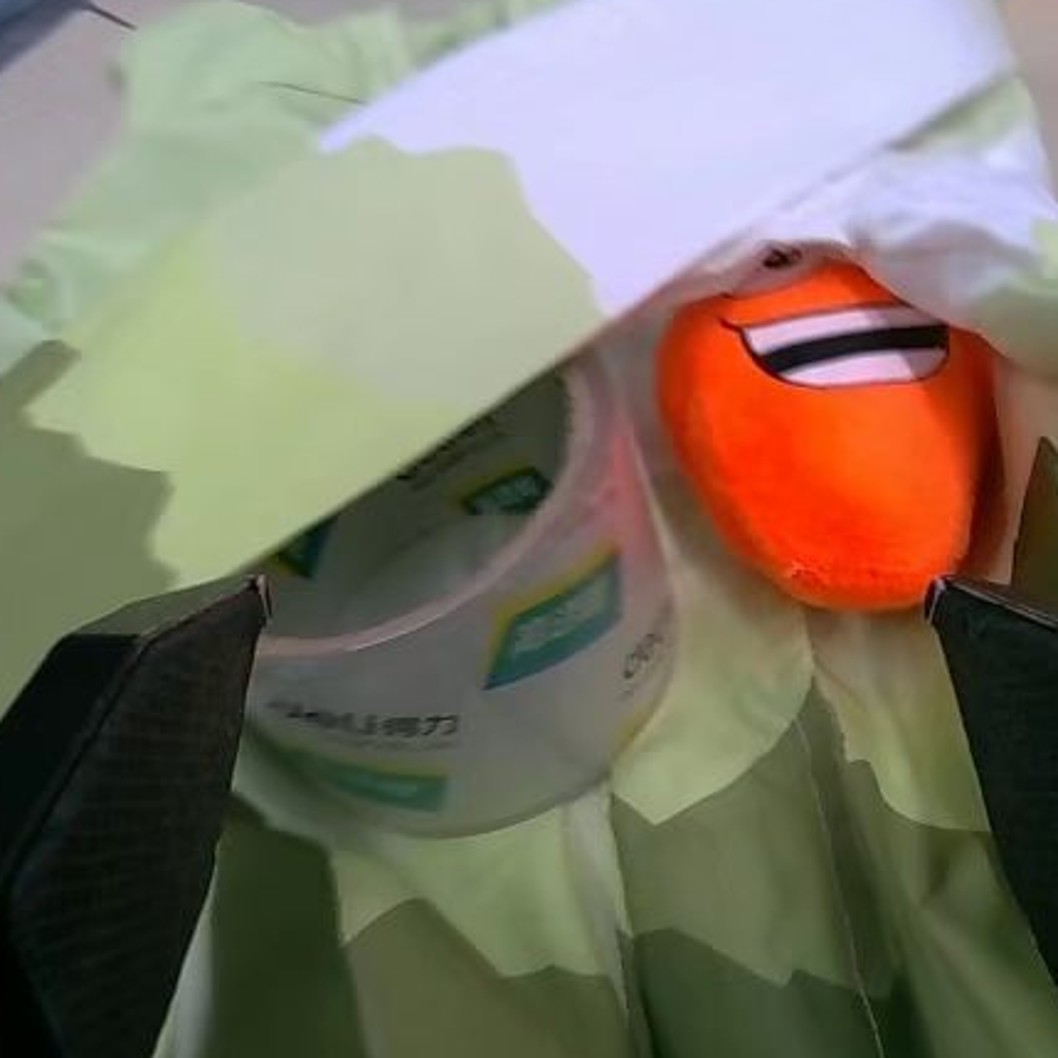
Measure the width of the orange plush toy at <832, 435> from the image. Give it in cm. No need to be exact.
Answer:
About 5 cm, judging by the image.
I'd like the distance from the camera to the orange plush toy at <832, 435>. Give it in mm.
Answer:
Maybe 141 mm.
